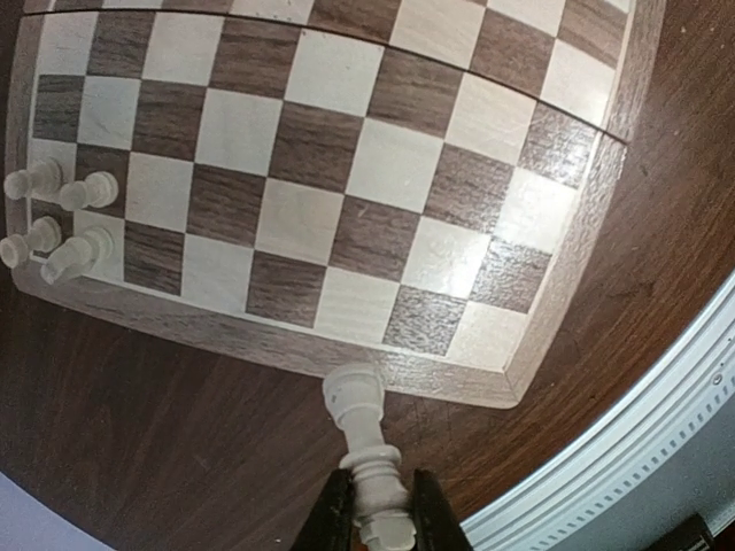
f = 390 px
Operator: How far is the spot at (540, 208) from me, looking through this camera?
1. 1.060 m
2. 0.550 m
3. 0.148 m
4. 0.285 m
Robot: 3.
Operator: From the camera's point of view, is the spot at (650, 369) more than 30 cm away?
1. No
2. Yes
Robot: 1.
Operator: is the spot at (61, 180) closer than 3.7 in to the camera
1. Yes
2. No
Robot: 2.
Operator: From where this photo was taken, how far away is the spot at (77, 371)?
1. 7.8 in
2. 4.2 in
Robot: 1.
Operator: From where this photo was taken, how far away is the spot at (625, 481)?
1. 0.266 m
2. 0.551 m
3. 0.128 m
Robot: 1.
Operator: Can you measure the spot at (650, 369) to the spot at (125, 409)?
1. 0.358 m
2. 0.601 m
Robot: 1.
